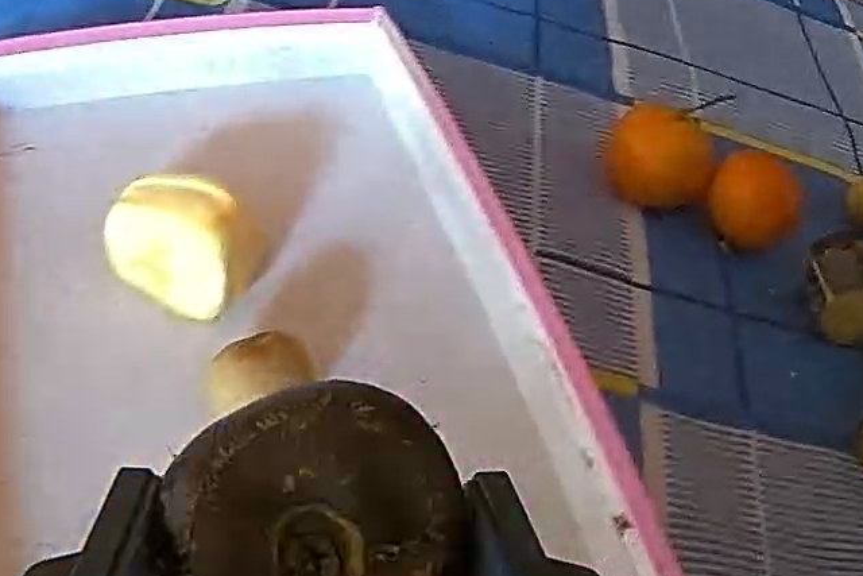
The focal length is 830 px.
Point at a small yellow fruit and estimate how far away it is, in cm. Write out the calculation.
Location: (177, 242)
Edge pixels: (145, 292), (219, 186)
Size in the image = √((219 − 145)² + (292 − 186)²) = 129 px
Physical size ≈ 3.8 cm
Depth = focal length × physical size / size in the image = 830 × 3.8 / 129 = 24.4 cm
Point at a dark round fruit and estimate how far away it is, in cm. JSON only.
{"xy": [318, 528], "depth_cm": 10.1}
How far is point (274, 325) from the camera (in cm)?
24.0
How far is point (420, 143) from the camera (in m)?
0.284
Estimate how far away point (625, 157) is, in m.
0.290
